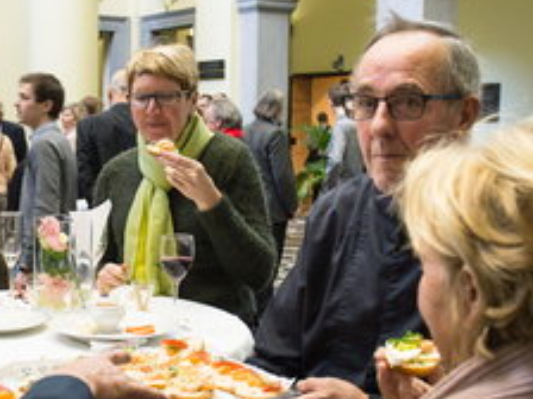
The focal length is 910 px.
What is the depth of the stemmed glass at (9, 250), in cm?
275.2
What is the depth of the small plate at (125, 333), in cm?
233.2
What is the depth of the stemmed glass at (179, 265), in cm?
249.4
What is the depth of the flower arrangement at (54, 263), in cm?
250.8
